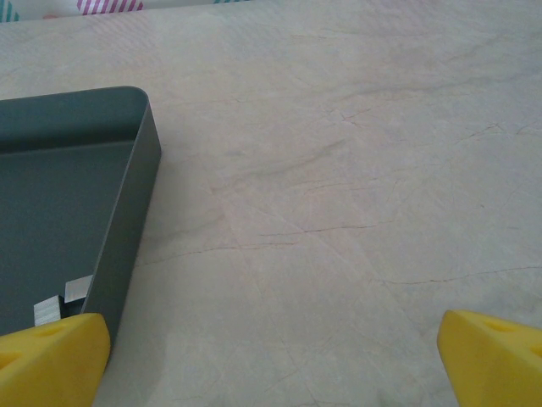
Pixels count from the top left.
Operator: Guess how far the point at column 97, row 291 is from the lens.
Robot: Approximately 139 millimeters.
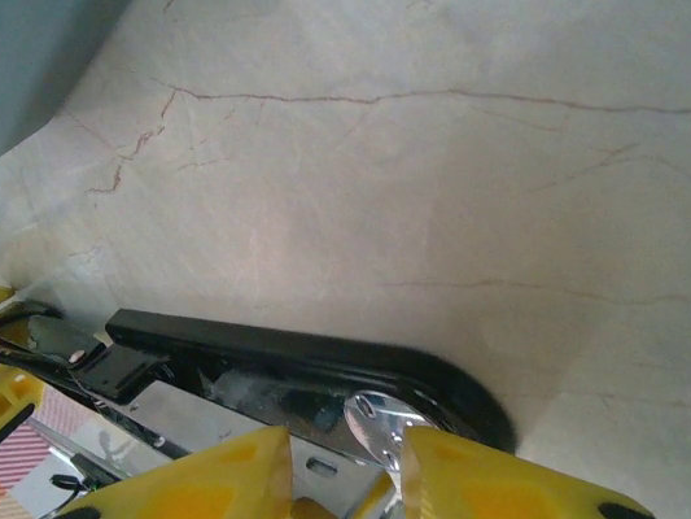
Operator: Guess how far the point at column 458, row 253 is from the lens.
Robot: Approximately 81 millimeters.
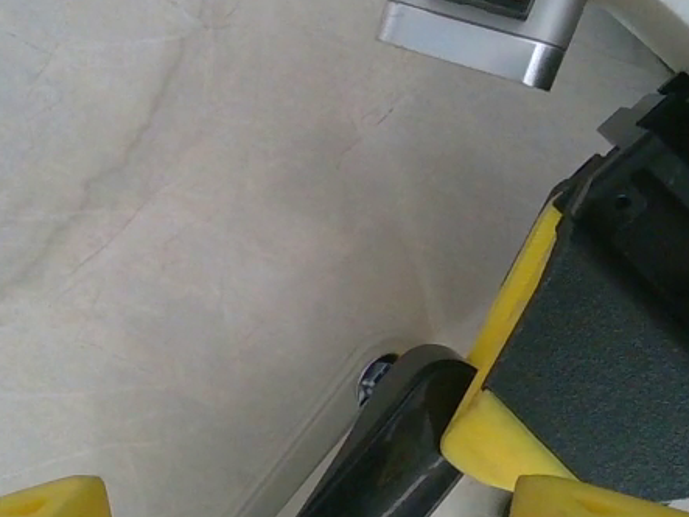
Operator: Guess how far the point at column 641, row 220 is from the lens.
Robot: Approximately 116 millimeters.
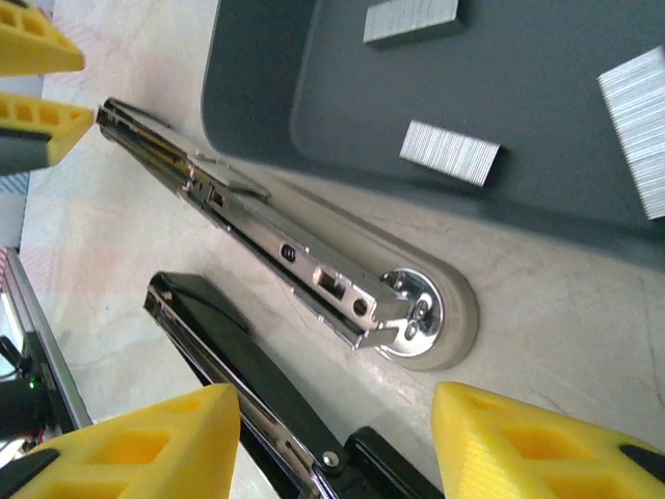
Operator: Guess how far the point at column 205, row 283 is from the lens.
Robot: Approximately 224 millimeters.
